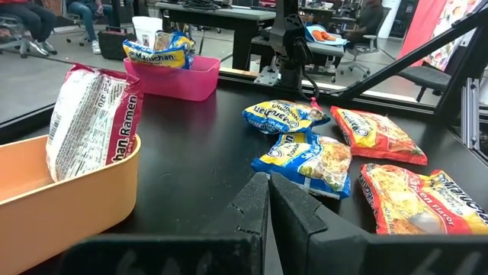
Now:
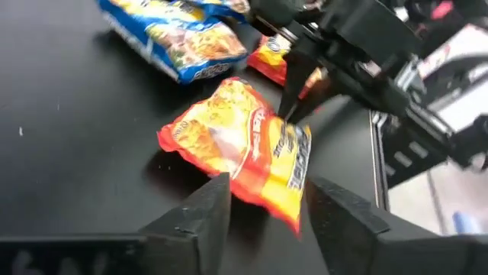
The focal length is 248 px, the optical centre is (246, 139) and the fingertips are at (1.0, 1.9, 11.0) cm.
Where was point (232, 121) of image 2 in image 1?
[411, 204]
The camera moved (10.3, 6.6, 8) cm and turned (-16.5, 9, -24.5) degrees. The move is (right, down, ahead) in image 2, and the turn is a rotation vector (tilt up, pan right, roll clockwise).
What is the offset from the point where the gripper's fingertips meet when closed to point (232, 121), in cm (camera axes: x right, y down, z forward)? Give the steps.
Same point in image 1: (411, 204)
Lens distortion: small
Corrected for the turn = (411, 204) rotated by (16.5, -9, 24.5) degrees = (331, 177)
Parallax in x = 331 - 232 = 99 px
Pixels from centre = 331 - 246 = 85 px
Depth = (focal length * move right - pixels from centre * move ahead) / parallax = (248 * 10.3 - 85 * 8) / 99 = (2554.4 - 680) / 99 = 1874.4 / 99 = 18.9 cm
Right of the camera = (x - centre x) * depth / focal length = (232 - 246) * 18.9 / 248 = -1.1 cm
Down from the camera = (y - centre y) * depth / focal length = (121 - 139) * 18.9 / 248 = -1.4 cm
Offset = (right, down, depth) - fingertips = (-1.1, -1.4, 18.9) - (1.0, 1.9, 11.0) = (-2.1, -3.3, 7.9) cm
Would closing now pinch that exact spot? no
